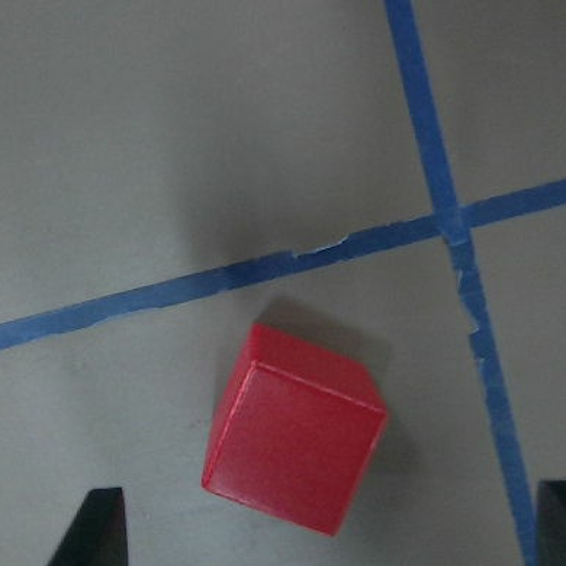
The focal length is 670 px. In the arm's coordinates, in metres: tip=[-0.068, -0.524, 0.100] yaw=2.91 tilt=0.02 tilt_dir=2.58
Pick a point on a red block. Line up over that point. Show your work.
Red block: pixel (292, 431)
Going straight down, the gripper lands at: (310, 415)
Gap right in the image ≈ -0.006 m
Gap up in the image ≈ -0.005 m
Image right, in the arm's axes = (cos(yaw), sin(yaw)) = (cos(2.91), sin(2.91)) = (-0.973, 0.230)
Image up, in the arm's axes = (-sin(yaw), cos(yaw)) = (-0.230, -0.973)
Move = gap right * image right + gap up * image up = -0.006 * (-0.973, 0.230) + (-0.005) * (-0.230, -0.973) = (0.007, 0.003) m
Target = tip + move = (-0.068, -0.524) + (0.007, 0.003) = (-0.061, -0.521) m
Length of the move = sqrt(0.007^2 + 0.003^2) = 0.008 m
Already lined up (within 0.02 m)? 0.008 < 0.02, so yes
